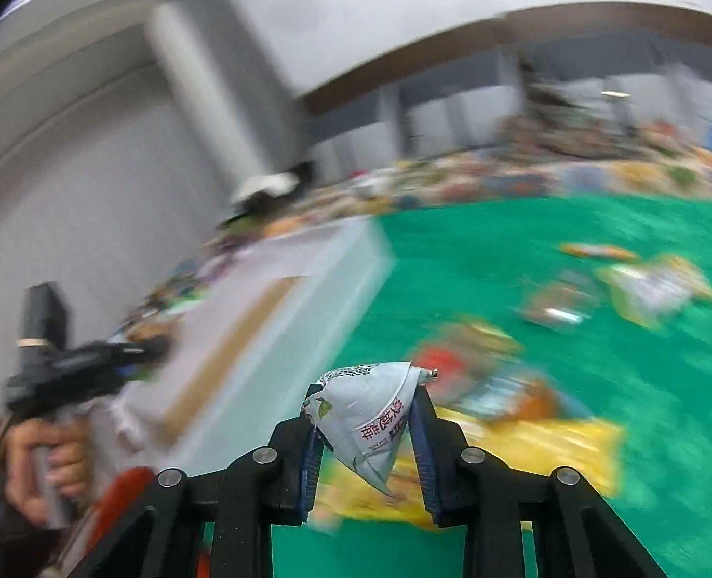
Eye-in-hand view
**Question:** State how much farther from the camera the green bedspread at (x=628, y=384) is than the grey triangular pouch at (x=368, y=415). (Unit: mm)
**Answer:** about 114 mm

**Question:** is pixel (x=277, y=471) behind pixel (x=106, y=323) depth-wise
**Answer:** no

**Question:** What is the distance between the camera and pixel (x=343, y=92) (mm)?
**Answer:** about 1594 mm

